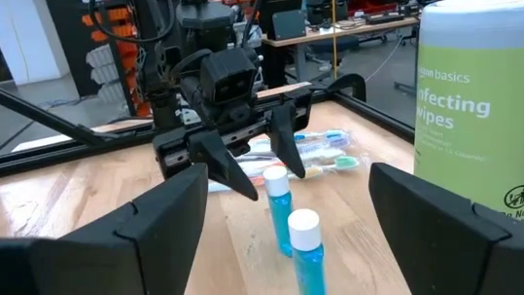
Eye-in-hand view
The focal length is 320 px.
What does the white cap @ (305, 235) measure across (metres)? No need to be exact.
0.02 m

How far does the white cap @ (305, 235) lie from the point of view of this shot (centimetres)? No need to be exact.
22 cm

